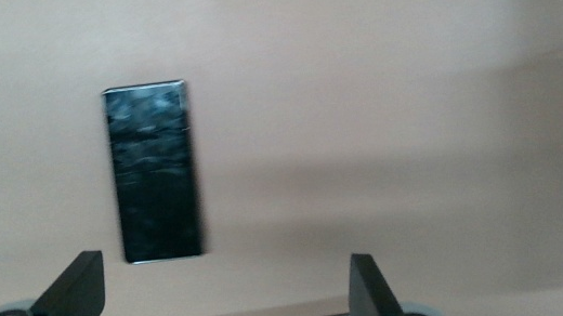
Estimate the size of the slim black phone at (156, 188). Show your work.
Actual size ≈ 16.1 cm
Opposite edges: (143, 84), (165, 259)
Apparent size = √((165 - 143)² + (259 - 84)²) = 176 px
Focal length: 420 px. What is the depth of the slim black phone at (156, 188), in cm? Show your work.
Depth = focal length · actual size / apparent size = 420 · 16.1 / 176 = 38.4 cm
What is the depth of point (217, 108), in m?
0.379
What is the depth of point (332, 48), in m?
0.380
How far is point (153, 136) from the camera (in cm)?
37.7
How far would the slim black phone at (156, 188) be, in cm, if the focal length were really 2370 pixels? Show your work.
Depth = focal length · actual size / apparent size = 2370 · 16.1 / 176 = 216.8 cm
